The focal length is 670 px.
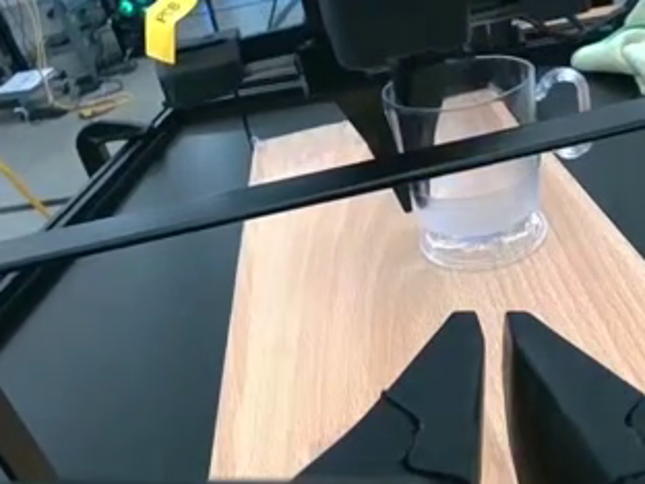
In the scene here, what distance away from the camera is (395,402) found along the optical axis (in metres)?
0.074

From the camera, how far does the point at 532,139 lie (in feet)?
0.391

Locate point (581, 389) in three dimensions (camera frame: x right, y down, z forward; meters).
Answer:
(0.029, 0.017, 0.073)

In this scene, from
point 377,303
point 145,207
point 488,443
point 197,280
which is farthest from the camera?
point 145,207

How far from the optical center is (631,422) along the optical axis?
0.210 ft

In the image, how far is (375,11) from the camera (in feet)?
0.705

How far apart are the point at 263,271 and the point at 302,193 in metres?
0.247

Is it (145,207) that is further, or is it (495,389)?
(145,207)

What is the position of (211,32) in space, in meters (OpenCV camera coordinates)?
(-0.044, -0.085, 0.280)

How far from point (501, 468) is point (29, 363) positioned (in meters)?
0.308

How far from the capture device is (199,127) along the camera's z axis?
2.431 feet

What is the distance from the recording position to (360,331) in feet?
0.993

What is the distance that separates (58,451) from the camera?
1.138 feet

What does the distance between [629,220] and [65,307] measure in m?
0.368

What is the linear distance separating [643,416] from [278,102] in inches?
27.95

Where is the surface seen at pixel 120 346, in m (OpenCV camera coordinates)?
(-0.115, 0.060, 0.413)

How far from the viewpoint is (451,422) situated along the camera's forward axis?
6.7cm

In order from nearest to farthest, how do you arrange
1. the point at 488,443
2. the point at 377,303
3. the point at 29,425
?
the point at 488,443 < the point at 377,303 < the point at 29,425

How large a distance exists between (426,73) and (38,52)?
15.446 ft

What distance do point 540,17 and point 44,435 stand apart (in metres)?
0.311

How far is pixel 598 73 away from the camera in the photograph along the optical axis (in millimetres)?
612

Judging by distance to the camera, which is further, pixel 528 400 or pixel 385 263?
pixel 385 263

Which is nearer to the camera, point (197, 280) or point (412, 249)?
point (412, 249)
